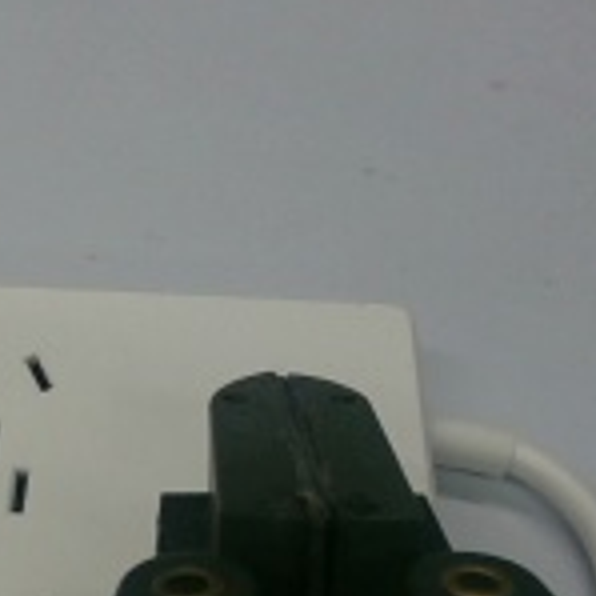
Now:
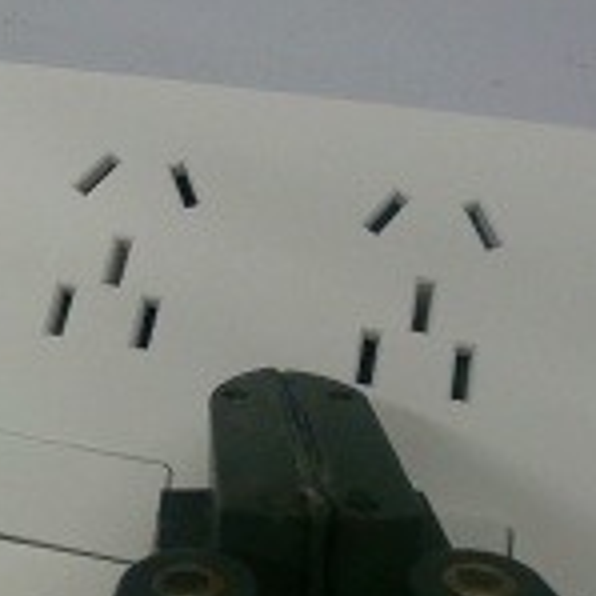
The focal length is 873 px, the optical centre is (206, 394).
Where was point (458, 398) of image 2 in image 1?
[16, 511]
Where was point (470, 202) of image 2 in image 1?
[29, 355]
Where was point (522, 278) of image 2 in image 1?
[69, 410]
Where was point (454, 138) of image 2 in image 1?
[19, 307]
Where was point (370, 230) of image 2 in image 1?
out of view
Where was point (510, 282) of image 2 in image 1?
[59, 414]
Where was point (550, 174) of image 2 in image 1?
[92, 328]
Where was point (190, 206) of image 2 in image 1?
out of view
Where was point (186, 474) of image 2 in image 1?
out of view
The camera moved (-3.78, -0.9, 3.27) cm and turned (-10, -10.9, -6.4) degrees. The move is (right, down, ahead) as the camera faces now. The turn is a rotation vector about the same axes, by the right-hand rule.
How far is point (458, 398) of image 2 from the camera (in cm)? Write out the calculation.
Match in image 1: (16, 511)
Lens distortion: small
Corrected for the turn = (16, 511) rotated by (10, 10.9, 6.4) degrees = (183, 345)
Parallax in x = 183 − 458 = -275 px
Pixels from centre = 183 − 206 = -23 px
Depth = (focal length × move right − pixels from centre × move ahead) ÷ parallax = (873 × (-3.78) − (-23) × 3.27) ÷ (-275) = (-3299.94 − (-75.21)) ÷ (-275) = -3224.73 ÷ (-275) = 11.7 cm
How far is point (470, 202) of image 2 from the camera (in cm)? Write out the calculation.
Match in image 1: (29, 355)
Lens distortion: small
Corrected for the turn = (29, 355) rotated by (10, 10.9, 6.4) degrees = (209, 191)
Parallax in x = 209 − 470 = -261 px
Pixels from centre = 209 − 206 = 3 px
Depth = (focal length × move right − pixels from centre × move ahead) ÷ parallax = (873 × (-3.78) − 3 × 3.27) ÷ (-261) = (-3299.94 − 9.81) ÷ (-261) = -3309.75 ÷ (-261) = 12.7 cm
